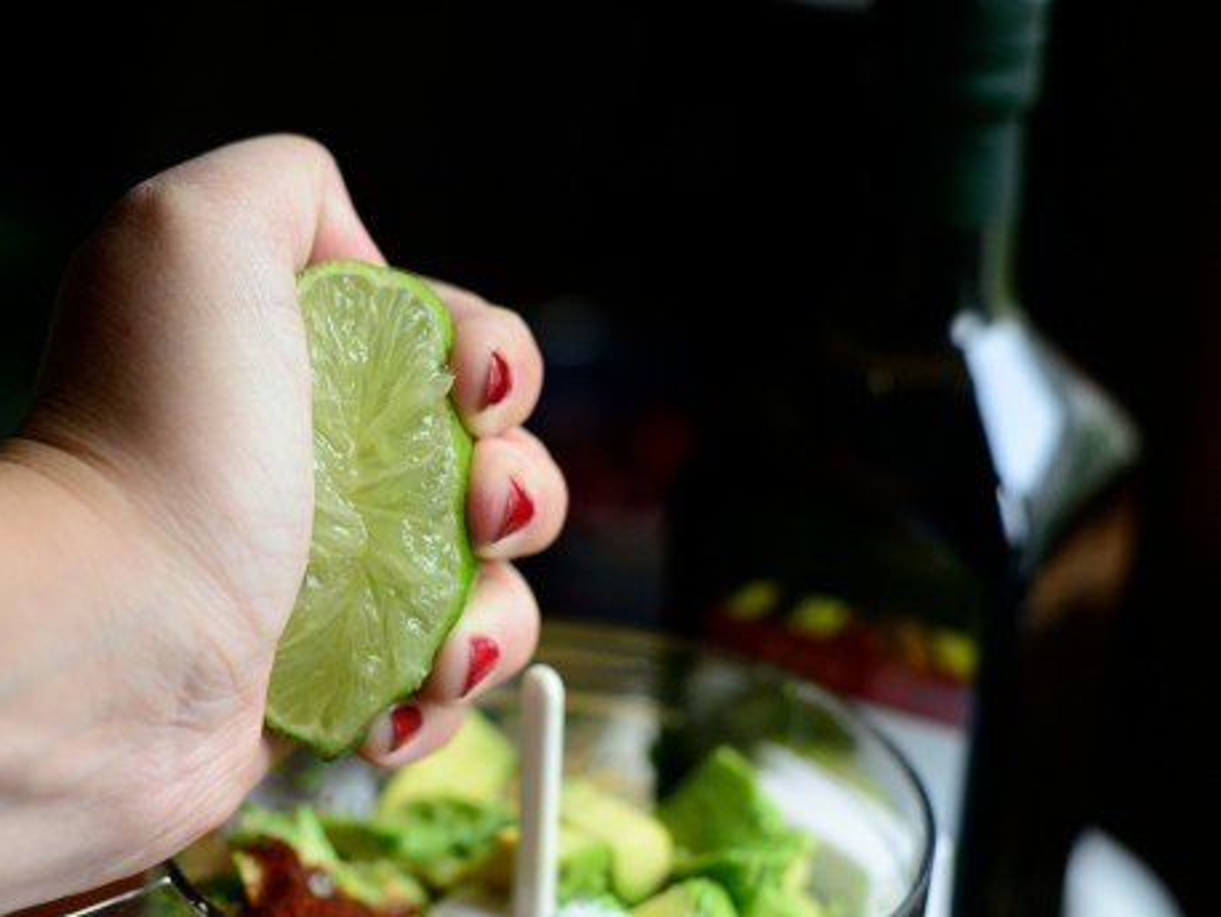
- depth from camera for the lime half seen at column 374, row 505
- Around 35.7 cm.
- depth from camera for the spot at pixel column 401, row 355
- Around 35.3 cm.
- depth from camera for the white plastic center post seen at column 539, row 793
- Around 36.6 cm.
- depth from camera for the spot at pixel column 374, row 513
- Around 35.7 cm.
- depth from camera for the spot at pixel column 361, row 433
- Around 35.5 cm.
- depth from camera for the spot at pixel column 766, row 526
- Around 49.6 cm.
